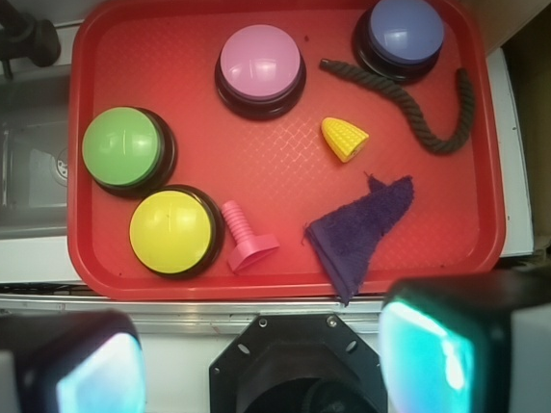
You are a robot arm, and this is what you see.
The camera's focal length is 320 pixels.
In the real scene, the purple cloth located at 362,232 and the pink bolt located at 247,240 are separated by 10.3 centimetres, point to point.
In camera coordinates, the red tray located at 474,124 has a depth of 30.6 centimetres.
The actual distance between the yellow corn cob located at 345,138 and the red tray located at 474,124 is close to 13.9 centimetres.
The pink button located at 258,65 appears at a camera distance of 27.4 centimetres.
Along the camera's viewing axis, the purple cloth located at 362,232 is 28.3 centimetres out.
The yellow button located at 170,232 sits 26.5 centimetres from the camera.
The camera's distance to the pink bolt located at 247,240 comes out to 26.0 centimetres.
